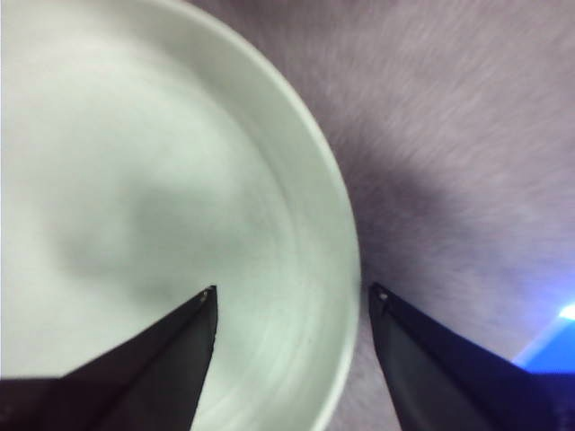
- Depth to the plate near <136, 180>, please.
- I'd estimate 16.1 centimetres.
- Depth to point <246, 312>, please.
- I'd estimate 15.8 centimetres.
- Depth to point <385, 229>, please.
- I'd estimate 16.0 centimetres.
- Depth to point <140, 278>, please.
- I'd estimate 16.3 centimetres.
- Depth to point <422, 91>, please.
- I'd estimate 15.7 centimetres.
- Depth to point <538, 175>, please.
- I'd estimate 15.4 centimetres.
